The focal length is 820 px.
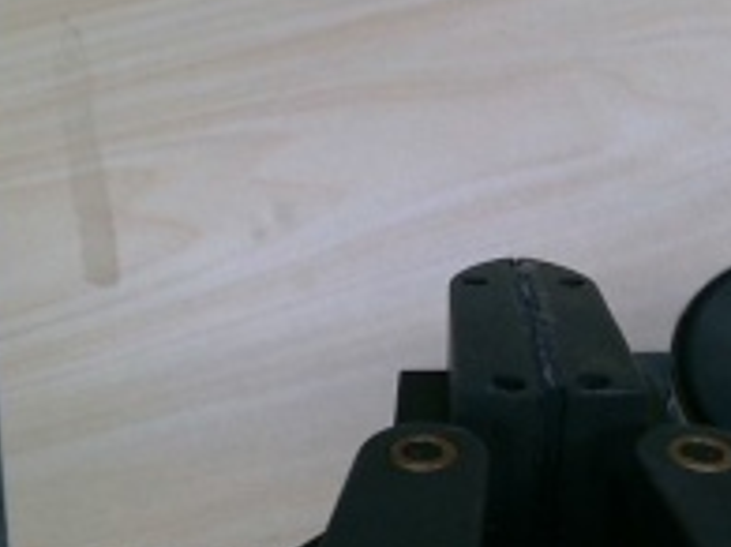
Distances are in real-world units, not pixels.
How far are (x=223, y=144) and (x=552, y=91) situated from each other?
95 millimetres

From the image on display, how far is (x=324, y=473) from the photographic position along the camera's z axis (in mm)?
203

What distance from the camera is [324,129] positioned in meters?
0.237

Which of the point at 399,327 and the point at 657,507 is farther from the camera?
the point at 399,327

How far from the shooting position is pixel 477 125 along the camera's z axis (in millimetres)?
229

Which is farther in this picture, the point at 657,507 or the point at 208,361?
the point at 208,361

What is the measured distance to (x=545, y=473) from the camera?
85mm

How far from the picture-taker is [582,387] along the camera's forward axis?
83 mm

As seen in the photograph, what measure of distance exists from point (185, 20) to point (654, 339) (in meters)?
0.167

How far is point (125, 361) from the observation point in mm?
223

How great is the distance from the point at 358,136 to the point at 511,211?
0.161 feet

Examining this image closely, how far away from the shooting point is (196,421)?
8.40 inches

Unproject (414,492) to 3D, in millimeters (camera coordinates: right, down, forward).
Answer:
(4, 19, 71)

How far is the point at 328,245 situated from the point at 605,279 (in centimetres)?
7.4

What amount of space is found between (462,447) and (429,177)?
155 millimetres

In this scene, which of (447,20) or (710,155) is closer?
(710,155)

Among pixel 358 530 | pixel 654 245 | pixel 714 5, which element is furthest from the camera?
pixel 714 5

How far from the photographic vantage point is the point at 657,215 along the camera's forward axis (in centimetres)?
21.0

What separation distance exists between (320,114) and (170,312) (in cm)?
7.0

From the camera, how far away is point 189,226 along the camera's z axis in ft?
0.765

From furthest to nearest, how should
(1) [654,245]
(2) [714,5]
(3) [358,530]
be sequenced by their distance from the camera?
(2) [714,5]
(1) [654,245]
(3) [358,530]

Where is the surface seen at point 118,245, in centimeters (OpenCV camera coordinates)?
(-6.8, -0.7, 23.6)

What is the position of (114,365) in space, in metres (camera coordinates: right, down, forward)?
(-0.066, 0.025, 0.223)
